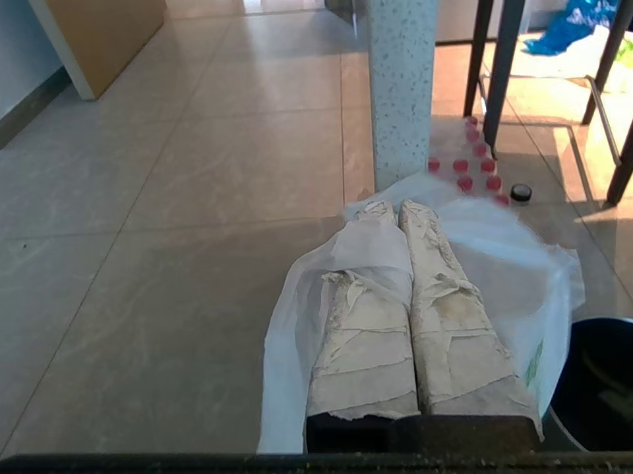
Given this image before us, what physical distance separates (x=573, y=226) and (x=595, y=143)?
0.440m

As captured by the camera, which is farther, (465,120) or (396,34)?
(465,120)

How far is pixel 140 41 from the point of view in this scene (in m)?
2.245

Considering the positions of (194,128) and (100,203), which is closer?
(100,203)

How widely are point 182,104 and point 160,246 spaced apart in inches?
32.72

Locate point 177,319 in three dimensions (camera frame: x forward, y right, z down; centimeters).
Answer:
(96.5, -30.1, 18.1)

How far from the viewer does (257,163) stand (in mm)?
1386

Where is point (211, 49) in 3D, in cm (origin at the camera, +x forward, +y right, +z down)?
(218.4, -51.9, -93.6)

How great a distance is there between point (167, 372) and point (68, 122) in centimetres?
129.6

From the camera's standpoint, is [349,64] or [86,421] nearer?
[86,421]

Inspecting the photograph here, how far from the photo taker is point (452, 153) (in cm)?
95.6

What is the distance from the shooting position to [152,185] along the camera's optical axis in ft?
4.457

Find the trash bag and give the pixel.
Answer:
[502,263]

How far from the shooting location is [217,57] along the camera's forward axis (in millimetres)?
2087

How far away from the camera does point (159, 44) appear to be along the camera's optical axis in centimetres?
229.3

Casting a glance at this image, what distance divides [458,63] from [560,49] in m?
0.450

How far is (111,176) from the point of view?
1420 mm

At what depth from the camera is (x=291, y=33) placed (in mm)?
2251
